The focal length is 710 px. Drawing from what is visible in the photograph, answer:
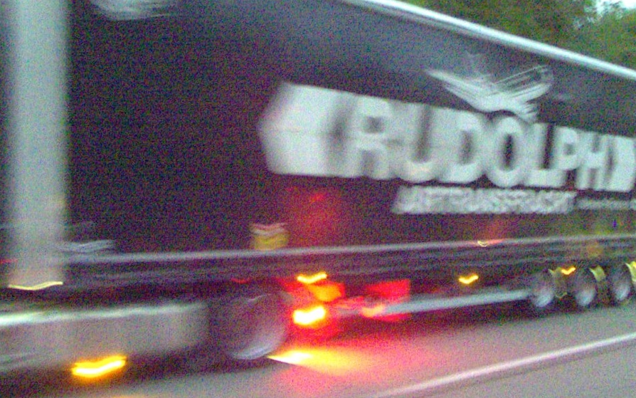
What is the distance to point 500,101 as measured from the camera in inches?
389

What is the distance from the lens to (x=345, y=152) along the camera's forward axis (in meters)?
7.83

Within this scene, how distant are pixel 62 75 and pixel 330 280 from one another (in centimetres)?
388

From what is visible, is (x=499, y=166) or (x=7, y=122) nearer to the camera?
(x=7, y=122)

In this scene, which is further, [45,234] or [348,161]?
[348,161]

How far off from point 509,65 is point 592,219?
3272 mm

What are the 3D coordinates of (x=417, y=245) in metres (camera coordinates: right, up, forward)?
(1.21, -0.55, 8.58)

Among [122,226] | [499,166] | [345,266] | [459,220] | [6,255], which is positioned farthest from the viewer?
[499,166]

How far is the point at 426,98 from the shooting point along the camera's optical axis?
8711 mm

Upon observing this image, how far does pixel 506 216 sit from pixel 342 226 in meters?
3.20

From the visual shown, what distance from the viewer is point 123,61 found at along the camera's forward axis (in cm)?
600

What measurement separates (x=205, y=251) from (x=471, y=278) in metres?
4.44

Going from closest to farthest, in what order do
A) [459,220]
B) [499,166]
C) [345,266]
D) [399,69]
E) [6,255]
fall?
[6,255]
[345,266]
[399,69]
[459,220]
[499,166]

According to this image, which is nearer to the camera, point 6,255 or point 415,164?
point 6,255

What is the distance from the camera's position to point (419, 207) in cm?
856

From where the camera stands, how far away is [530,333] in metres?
9.32

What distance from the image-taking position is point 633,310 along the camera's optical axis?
11.8 meters

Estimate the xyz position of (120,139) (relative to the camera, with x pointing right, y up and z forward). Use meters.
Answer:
(-1.71, 0.49, 6.06)

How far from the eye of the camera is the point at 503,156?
991cm

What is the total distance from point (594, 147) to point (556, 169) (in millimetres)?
1160

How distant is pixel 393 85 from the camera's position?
833cm

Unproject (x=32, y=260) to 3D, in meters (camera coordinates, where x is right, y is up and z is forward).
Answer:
(-2.26, -0.47, 5.51)

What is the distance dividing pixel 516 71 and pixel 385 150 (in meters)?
3.01
